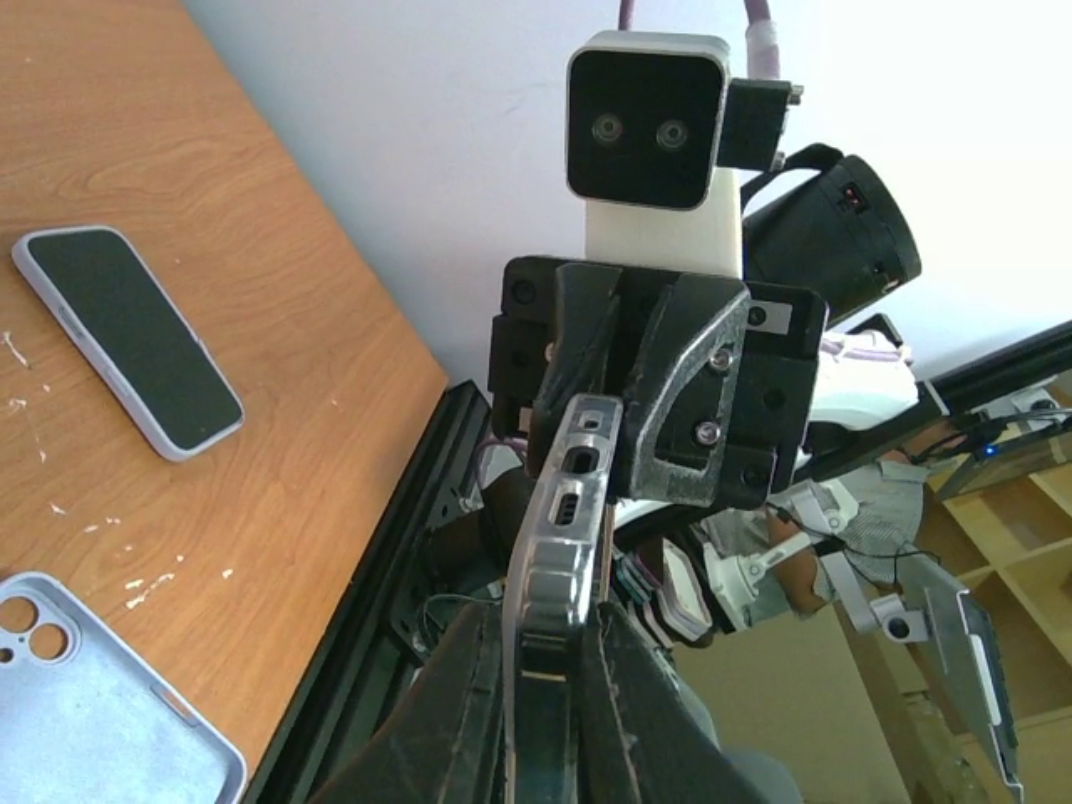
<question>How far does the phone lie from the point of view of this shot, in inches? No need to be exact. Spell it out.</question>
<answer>Fifteen inches.</answer>
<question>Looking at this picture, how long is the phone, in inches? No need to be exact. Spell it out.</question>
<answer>Six inches.</answer>
